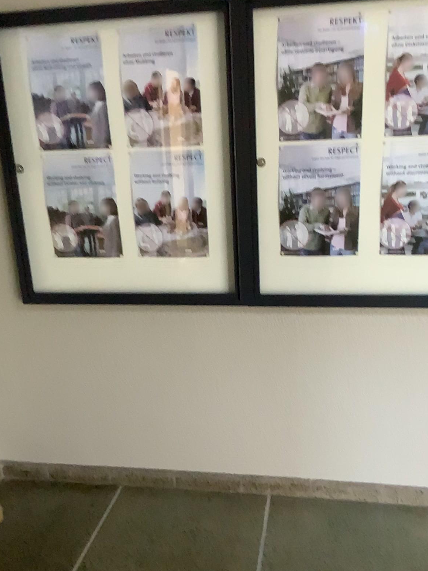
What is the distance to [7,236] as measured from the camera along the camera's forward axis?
2.52 m

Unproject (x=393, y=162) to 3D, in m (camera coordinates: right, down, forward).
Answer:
(0.66, -0.45, 2.12)

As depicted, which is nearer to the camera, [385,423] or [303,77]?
[303,77]

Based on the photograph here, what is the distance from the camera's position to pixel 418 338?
2.29 metres

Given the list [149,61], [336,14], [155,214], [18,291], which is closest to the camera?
[336,14]

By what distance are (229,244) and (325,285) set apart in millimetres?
414

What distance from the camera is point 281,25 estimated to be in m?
2.06

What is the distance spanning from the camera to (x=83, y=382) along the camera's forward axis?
103 inches

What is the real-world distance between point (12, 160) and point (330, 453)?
180 cm

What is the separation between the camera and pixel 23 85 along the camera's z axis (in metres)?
2.30

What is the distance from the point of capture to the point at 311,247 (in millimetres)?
2266

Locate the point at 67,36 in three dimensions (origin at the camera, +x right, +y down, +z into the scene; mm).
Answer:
(-550, -934, 2213)

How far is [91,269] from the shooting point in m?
2.46

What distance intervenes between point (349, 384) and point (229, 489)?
0.72 meters

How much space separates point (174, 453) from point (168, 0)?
1858 mm

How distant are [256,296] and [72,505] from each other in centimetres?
121

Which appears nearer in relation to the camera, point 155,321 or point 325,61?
point 325,61

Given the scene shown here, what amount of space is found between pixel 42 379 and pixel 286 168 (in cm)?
144

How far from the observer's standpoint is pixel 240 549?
2.22 metres

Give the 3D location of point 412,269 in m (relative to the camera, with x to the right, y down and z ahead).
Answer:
(0.76, -0.06, 2.22)

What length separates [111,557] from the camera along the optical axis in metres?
2.21

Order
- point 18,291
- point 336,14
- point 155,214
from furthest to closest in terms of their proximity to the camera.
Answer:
point 18,291 > point 155,214 > point 336,14

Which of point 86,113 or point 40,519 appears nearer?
point 86,113
